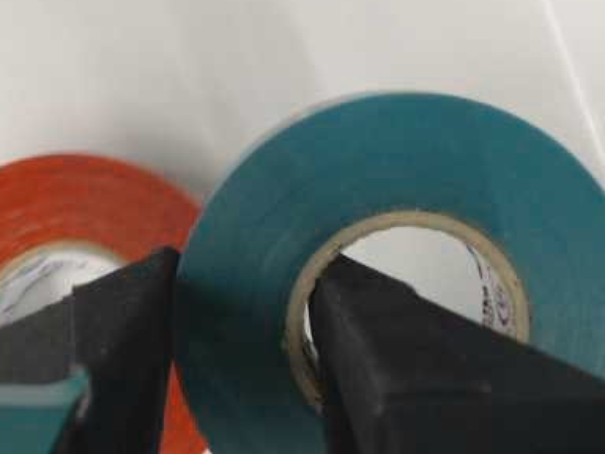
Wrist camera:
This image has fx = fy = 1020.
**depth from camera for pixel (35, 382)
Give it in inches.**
3.7 inches.

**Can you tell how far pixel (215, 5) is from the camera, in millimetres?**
245 millimetres.

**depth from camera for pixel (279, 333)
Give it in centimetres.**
13.2 centimetres.

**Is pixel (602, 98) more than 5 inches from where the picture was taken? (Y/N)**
Y.

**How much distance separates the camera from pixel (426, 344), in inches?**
4.1 inches.

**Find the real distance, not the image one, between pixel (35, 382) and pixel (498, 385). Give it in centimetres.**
4.2 centimetres.

